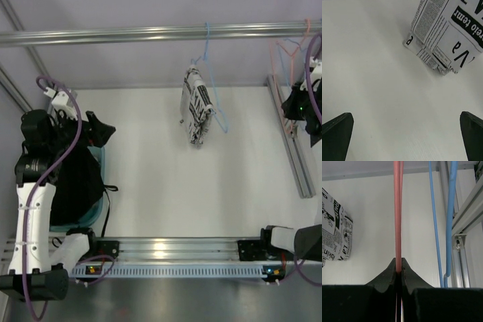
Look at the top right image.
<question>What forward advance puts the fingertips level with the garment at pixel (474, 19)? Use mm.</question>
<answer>About 288 millimeters.</answer>
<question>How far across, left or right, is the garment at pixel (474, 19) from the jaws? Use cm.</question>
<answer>Maybe 14.3 centimeters right.</answer>
